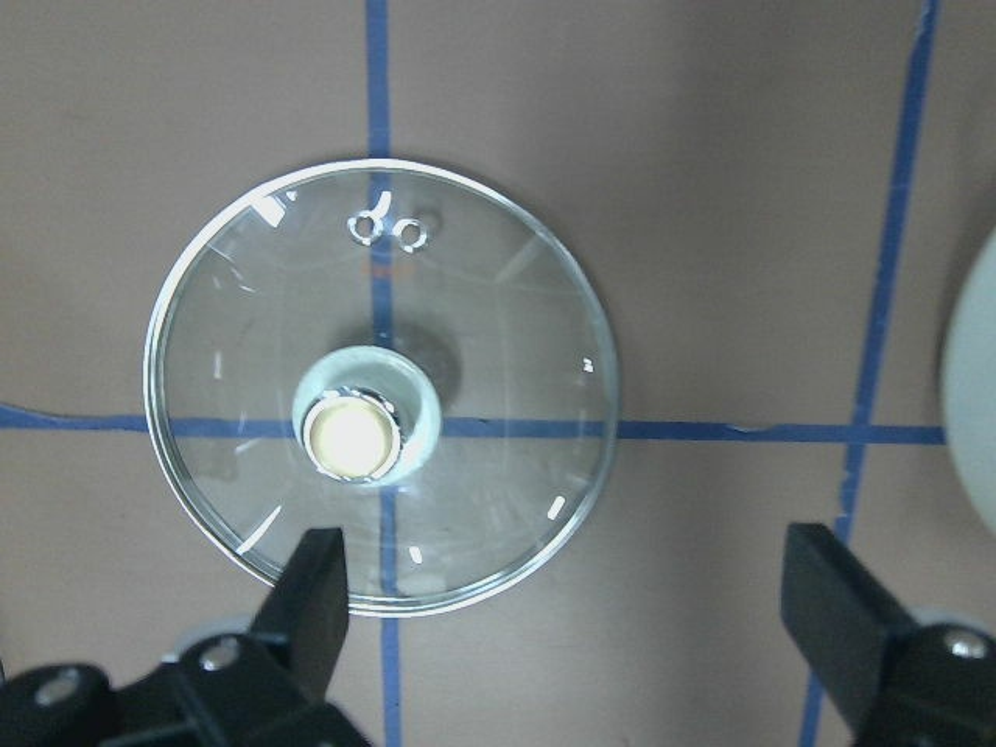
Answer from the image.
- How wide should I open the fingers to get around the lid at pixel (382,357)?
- Probably around 23.8 cm.
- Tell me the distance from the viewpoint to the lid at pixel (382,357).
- Somewhere near 33.3 cm.
